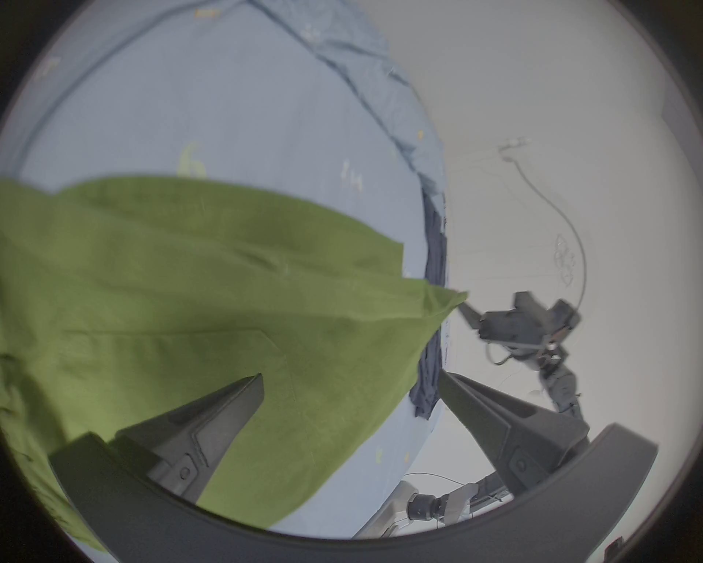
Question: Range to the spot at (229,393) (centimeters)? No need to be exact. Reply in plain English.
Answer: In camera coordinates, the spot at (229,393) has a depth of 6 cm.

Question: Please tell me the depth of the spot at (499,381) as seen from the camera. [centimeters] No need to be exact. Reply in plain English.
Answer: The range from the camera to the spot at (499,381) is 62 cm.

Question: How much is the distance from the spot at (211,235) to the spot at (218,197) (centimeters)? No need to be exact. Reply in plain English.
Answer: The distance from the spot at (211,235) to the spot at (218,197) is 3 cm.

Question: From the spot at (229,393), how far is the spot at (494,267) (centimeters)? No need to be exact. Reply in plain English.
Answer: Measured point to point, the spot at (229,393) and the spot at (494,267) are 96 cm apart.

